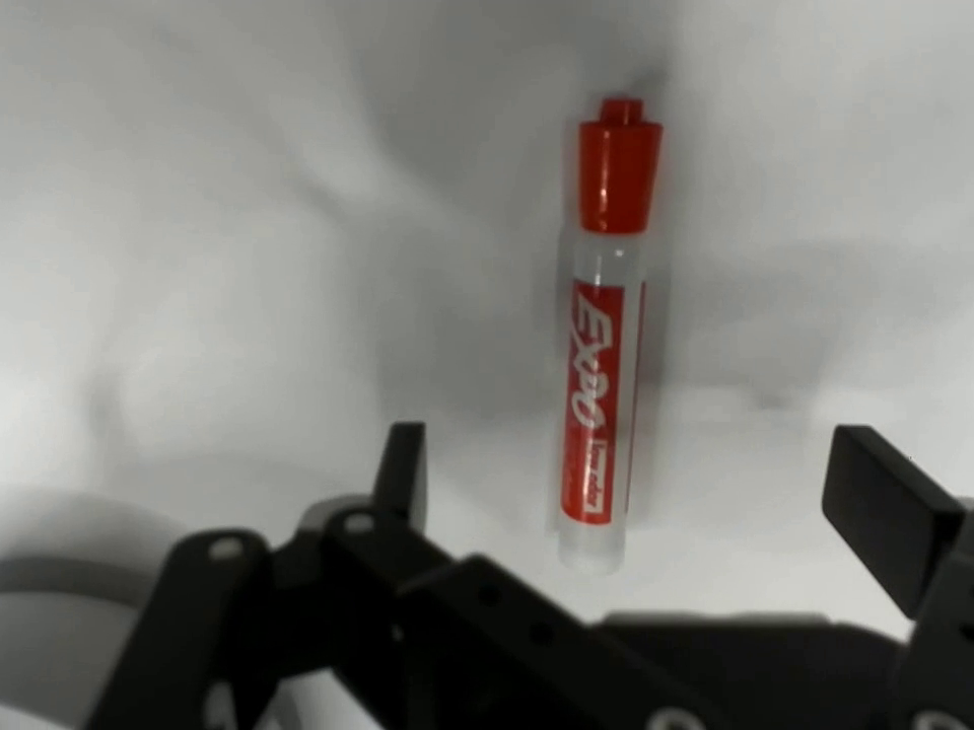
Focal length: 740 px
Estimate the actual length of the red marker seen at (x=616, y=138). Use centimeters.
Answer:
12.2 cm
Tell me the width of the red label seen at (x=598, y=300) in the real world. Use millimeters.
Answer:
13 mm
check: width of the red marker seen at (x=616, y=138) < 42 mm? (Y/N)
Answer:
Y
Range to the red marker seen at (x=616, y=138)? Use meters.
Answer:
0.163 m
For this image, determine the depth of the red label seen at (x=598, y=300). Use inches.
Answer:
7.0 in
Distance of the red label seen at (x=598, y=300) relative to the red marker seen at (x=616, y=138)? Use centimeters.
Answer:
3.8 cm
